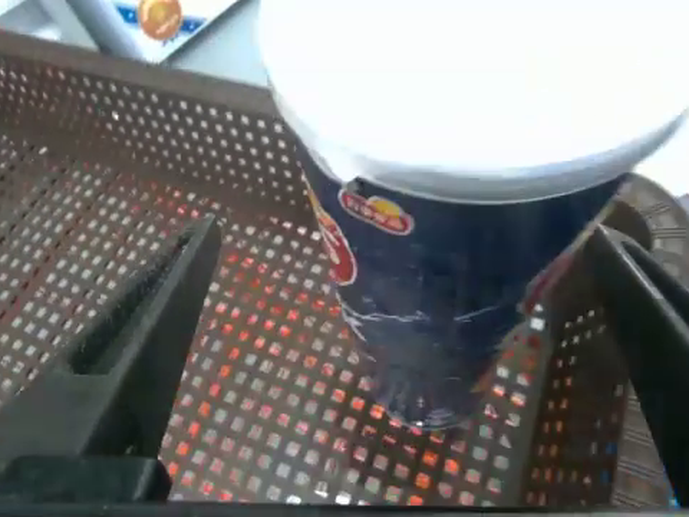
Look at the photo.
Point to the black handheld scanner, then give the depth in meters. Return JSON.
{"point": null, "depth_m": null}
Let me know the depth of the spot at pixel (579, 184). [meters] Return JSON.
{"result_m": 0.062}
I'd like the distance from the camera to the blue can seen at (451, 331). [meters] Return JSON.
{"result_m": 0.104}
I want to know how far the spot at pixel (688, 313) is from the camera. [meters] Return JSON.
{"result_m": 0.092}
